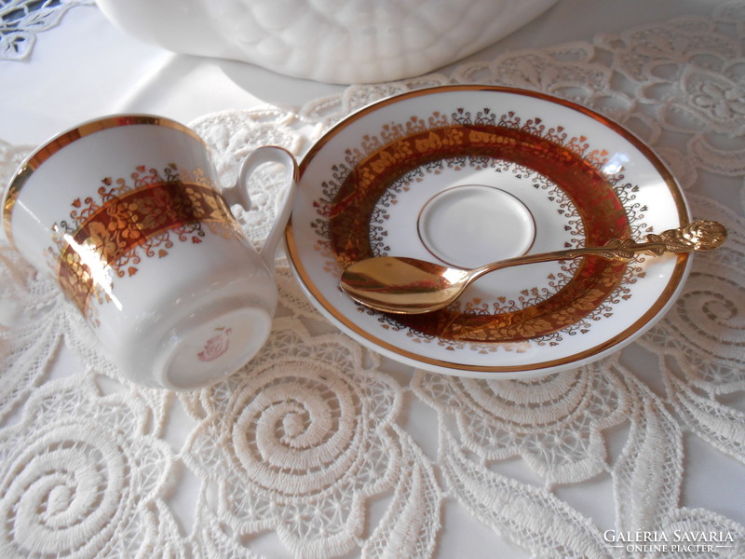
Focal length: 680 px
Measured from the camera, the farther of the ornate spoon handle at (631, 248) and point (337, 67) is point (337, 67).
The porcelain saucer at (485, 217) sits 22 centimeters from the camera.
From the lens, the gold spoon at (451, 282) is about 20 centimeters away.
Checking point (588, 315) against point (384, 162), the farther from the camera turns out to be point (384, 162).
From the viewpoint of this photo, point (298, 398) is 19 centimeters away.
